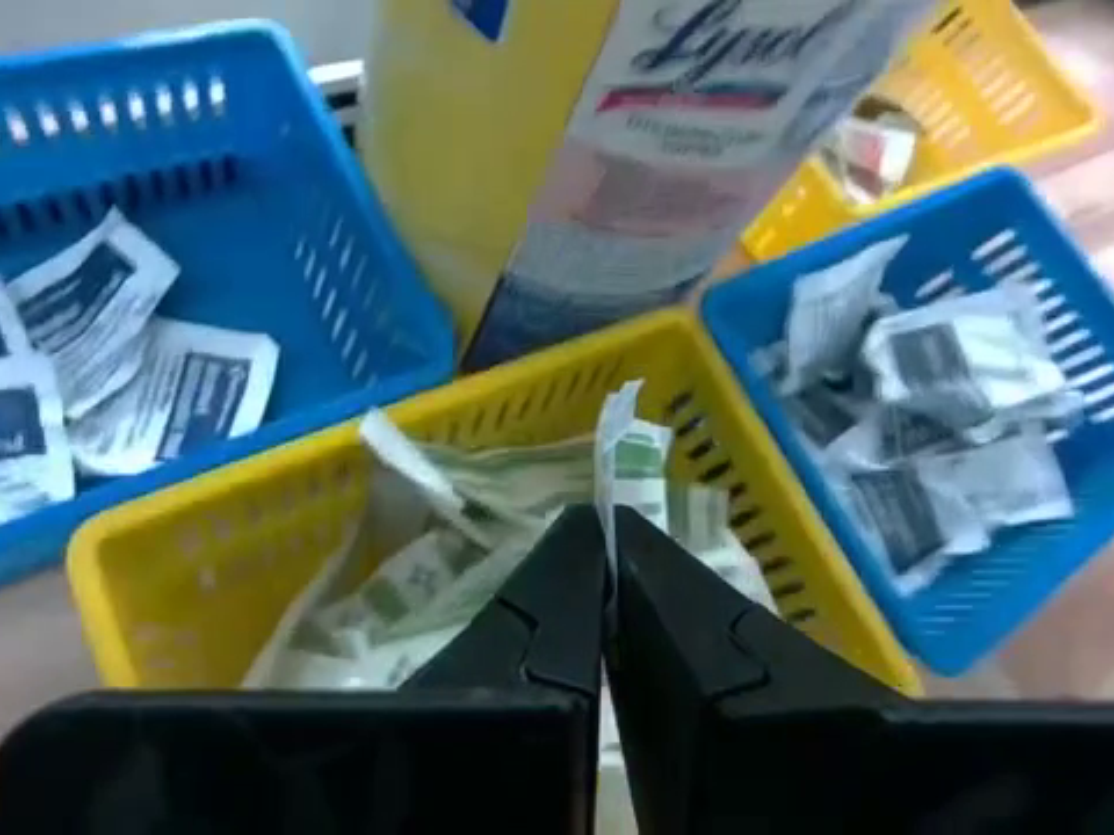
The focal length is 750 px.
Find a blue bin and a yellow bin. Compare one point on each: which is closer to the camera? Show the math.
Blue bin: at (987, 240), depth ≈ 27.1 cm
Yellow bin: at (999, 105), depth ≈ 31.6 cm
Depths: 27.1 < 31.6
Closer to the camera: blue bin
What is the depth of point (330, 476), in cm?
16.6
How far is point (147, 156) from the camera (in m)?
0.210
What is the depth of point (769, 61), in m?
0.116
